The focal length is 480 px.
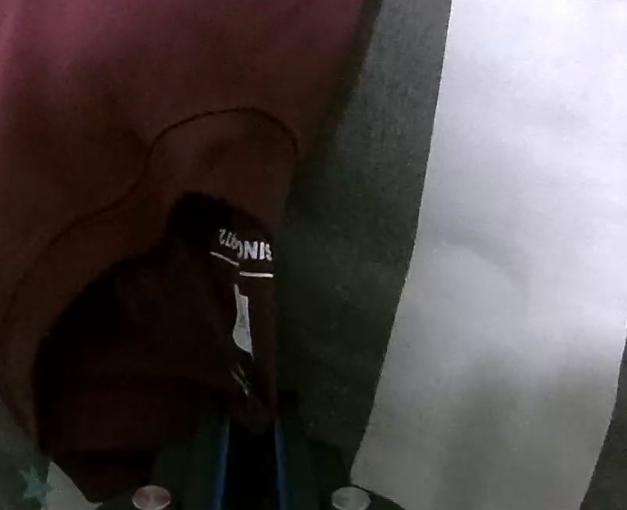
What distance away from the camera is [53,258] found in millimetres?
139

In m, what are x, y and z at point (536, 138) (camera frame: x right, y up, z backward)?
(0.057, 0.030, -0.111)

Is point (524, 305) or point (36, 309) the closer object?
point (524, 305)

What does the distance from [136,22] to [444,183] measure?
0.125 meters

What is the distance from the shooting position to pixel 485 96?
0.117 meters

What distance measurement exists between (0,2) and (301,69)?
214 mm

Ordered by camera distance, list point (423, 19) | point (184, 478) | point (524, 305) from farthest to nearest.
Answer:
point (423, 19)
point (524, 305)
point (184, 478)

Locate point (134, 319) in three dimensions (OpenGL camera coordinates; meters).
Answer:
(-0.051, -0.019, -0.131)

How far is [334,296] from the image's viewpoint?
4.77 inches

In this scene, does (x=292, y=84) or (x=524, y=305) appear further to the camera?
(x=292, y=84)

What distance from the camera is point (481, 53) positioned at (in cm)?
11.9

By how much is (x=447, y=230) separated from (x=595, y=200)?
3.9cm

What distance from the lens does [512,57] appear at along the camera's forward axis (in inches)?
4.58

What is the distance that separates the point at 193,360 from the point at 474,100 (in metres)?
0.103

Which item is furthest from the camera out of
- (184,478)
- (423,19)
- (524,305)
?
(423,19)

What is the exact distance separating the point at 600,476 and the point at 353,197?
9.4 centimetres

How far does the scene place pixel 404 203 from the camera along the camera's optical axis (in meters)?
0.119

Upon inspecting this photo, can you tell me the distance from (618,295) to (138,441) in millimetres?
131

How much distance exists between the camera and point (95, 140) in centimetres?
14.9

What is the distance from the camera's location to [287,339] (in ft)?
0.404

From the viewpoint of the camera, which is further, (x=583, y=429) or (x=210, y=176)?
(x=210, y=176)

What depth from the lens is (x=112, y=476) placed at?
0.400 feet

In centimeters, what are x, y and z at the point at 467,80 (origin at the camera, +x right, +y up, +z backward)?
(4.2, 4.7, -12.0)
